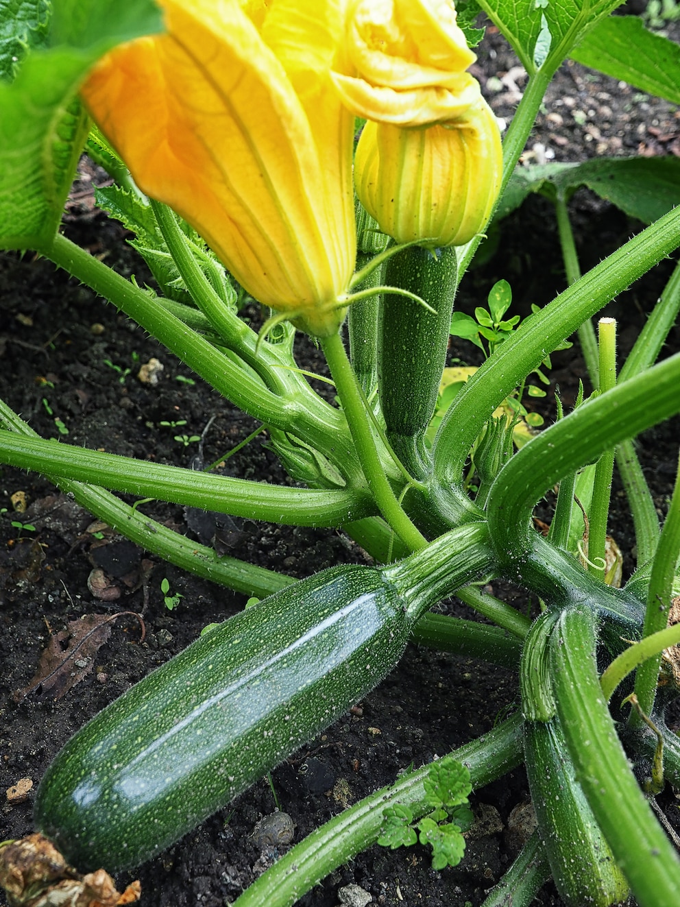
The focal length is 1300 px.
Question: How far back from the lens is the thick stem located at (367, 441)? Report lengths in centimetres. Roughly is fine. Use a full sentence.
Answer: The camera is separated from the thick stem located at (367, 441) by 53 centimetres.

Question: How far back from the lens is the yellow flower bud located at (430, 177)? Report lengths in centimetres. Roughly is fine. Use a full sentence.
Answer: The camera is separated from the yellow flower bud located at (430, 177) by 49 centimetres.

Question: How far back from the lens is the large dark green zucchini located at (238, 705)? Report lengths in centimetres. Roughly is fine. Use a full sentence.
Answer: The camera is separated from the large dark green zucchini located at (238, 705) by 50 centimetres.

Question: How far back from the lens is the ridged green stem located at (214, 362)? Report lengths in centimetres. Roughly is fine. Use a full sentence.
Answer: The camera is separated from the ridged green stem located at (214, 362) by 56 centimetres.

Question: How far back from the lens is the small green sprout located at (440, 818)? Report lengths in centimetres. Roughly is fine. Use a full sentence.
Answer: The camera is separated from the small green sprout located at (440, 818) by 51 centimetres.

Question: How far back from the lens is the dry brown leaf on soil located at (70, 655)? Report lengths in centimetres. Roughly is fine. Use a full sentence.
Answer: The camera is separated from the dry brown leaf on soil located at (70, 655) by 62 centimetres.

